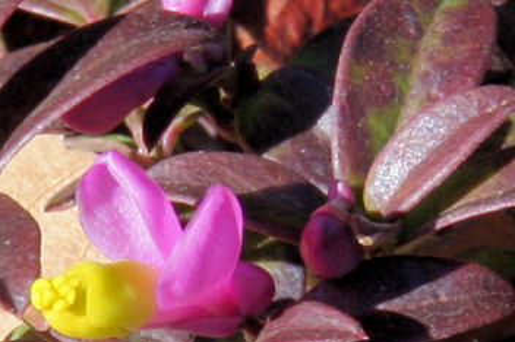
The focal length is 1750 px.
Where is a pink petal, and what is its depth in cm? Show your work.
Pixel: (204, 253)
Opposite edges: (179, 306), (231, 193)
Size in pixels = sqrt((231 - 179)**2 + (306 - 193)**2) = 124 px
Real size ~ 1.2 cm
Distance from the camera = focal length * real size / size in pixels = 1750 * 1.2 / 124 = 16.9 cm
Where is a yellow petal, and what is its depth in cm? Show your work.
Pixel: (98, 298)
Opposite edges: (34, 304), (154, 294)
Size in pixels = sqrt((154 - 34)**2 + (304 - 294)**2) = 120 px
Real size ~ 1.1 cm
Distance from the camera = focal length * real size / size in pixels = 1750 * 1.1 / 120 = 16.0 cm
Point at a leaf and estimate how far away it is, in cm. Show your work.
Pixel: (249, 183)
Opposite edges: (158, 162), (313, 209)
Size in pixels = sqrt((313 - 158)**2 + (209 - 162)**2) = 162 px
Real size ~ 1.8 cm
Distance from the camera = focal length * real size / size in pixels = 1750 * 1.8 / 162 = 19.4 cm
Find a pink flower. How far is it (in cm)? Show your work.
Pixel: (174, 249)
Opposite edges: (87, 173), (253, 314)
Size in pixels = sqrt((253 - 87)**2 + (314 - 173)**2) = 218 px
Real size ~ 2.2 cm
Distance from the camera = focal length * real size / size in pixels = 1750 * 2.2 / 218 = 17.7 cm
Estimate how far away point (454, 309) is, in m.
0.18
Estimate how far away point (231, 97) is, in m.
0.23
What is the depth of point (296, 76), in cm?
22.4
